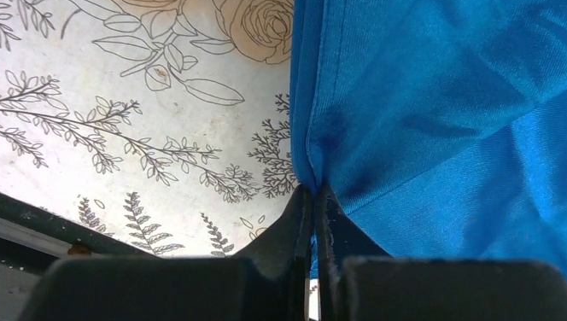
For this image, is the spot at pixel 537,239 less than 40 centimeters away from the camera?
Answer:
yes
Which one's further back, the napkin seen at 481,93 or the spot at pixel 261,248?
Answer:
napkin seen at 481,93
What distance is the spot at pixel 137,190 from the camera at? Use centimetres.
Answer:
15.3
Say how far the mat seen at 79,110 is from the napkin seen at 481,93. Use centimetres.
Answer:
13.9
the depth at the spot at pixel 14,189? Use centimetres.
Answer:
15.3
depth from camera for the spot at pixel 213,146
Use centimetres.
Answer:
14.2
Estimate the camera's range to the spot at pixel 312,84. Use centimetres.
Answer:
12.3
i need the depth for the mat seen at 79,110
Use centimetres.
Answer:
13.4
